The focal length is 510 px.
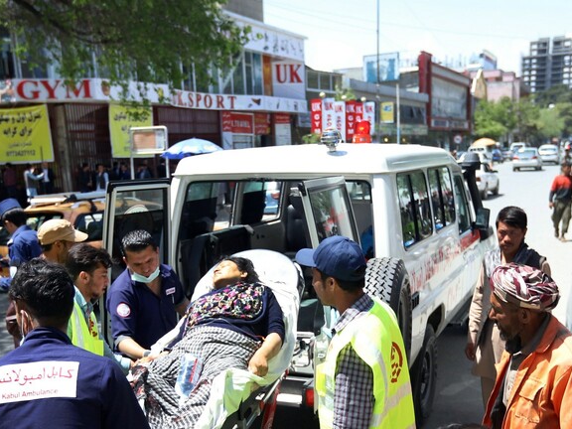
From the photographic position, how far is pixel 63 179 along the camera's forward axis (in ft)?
60.1

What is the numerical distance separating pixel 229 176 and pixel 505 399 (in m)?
2.45

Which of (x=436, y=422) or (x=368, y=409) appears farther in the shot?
(x=436, y=422)

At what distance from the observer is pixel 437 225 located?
4.57 metres

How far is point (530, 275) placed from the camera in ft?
7.10

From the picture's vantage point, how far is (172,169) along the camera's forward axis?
22.1 metres

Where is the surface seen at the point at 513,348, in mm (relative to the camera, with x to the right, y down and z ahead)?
(993, 582, 2227)

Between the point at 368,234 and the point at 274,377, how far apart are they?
1.62 meters

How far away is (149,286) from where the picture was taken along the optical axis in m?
3.59

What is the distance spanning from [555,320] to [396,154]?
1.90 m

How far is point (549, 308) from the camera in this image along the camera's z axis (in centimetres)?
213

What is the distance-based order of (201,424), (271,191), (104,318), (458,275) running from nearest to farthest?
1. (201,424)
2. (104,318)
3. (458,275)
4. (271,191)

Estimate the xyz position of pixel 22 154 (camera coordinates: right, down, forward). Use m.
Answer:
(-9.26, -2.11, 17.80)

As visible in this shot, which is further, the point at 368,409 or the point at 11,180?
the point at 11,180

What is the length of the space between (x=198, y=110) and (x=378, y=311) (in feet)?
76.6

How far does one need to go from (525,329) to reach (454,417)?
2421mm

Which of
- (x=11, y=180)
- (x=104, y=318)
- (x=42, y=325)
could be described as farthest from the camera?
(x=11, y=180)

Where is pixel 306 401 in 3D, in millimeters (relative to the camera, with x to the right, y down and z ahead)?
(126, 1164, 3165)

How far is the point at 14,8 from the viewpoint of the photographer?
11.9 meters

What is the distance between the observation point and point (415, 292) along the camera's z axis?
374cm

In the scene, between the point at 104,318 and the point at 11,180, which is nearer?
the point at 104,318

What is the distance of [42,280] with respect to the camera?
1776 millimetres

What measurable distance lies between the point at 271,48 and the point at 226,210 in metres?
22.1
